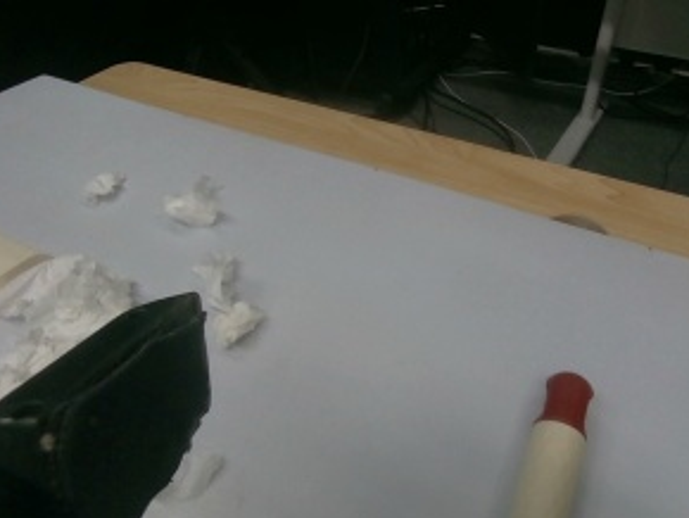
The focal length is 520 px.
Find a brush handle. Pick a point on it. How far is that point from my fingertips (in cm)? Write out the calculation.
Where the fingertips would meet: pixel (446, 324), depth ~ 11.2 cm
Brush handle: pixel (550, 474), depth ~ 20.7 cm
Ahead = object depth - fingertip depth = 20.7 - 11.2 = 9.5 cm
Right of the fingertips ~ 4.9 cm
Down from the fingertips ~ 6.7 cm
Straight-line distance = sqrt(ahead**2 + right**2 + down**2) = sqrt(9.5**2 + 4.9**2 + 6.7**2) = 12.6 cm
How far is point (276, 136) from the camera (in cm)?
47.0
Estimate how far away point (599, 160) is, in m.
1.514
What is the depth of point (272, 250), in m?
0.332
